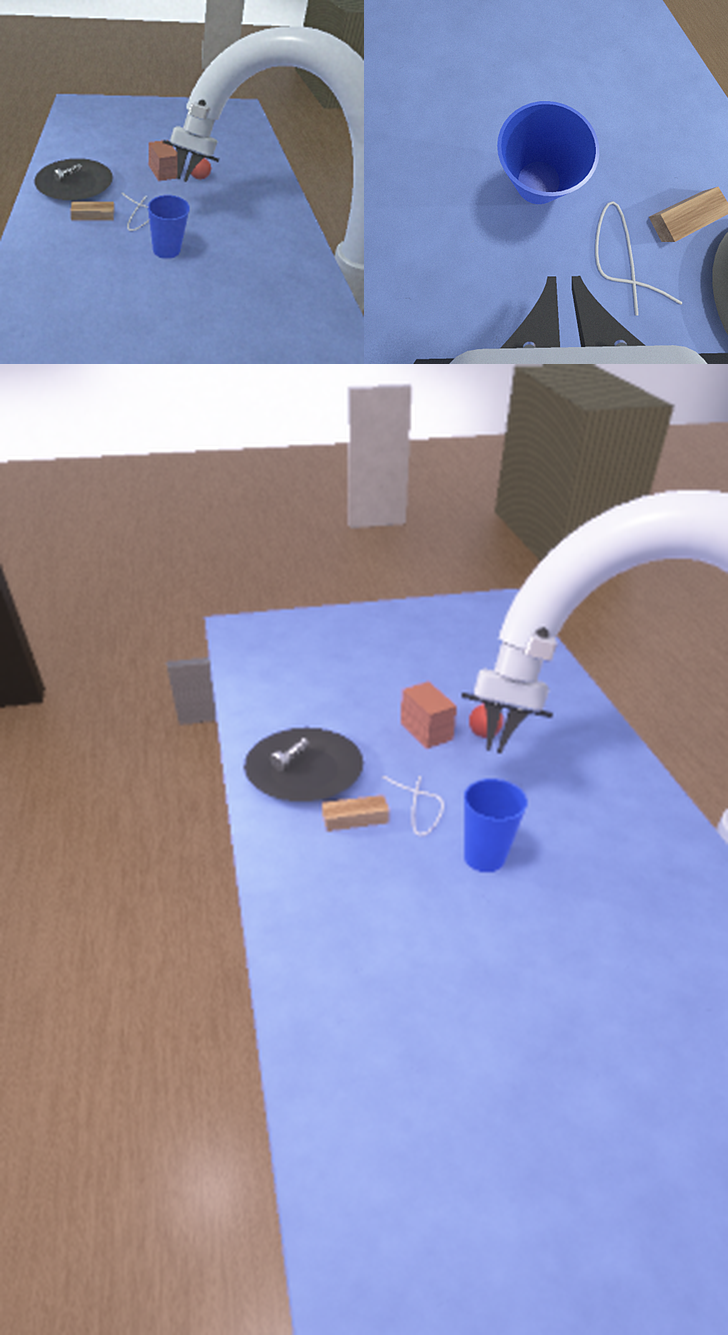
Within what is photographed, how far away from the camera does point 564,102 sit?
0.319m

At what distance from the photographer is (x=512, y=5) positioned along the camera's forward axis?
13.99 inches

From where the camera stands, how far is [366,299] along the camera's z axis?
231 millimetres

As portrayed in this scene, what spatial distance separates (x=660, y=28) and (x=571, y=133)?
32.5 cm

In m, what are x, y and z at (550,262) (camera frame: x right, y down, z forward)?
(0.005, 0.094, 0.260)

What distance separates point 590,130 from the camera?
7.37 inches

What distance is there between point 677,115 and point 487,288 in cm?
35.4

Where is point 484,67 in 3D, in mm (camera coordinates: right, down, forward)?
(-87, -162, 319)

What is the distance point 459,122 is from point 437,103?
3.8 cm

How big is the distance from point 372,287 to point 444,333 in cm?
8.7

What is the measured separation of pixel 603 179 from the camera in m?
0.294

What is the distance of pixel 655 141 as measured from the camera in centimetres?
31.9

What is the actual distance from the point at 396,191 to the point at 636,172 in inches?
11.79

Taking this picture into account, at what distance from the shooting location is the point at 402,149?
27.6 centimetres

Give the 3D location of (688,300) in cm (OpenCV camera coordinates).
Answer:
(17.2, 14.3, 26.5)

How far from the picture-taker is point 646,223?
0.935ft

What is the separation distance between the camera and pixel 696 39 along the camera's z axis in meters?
1.440
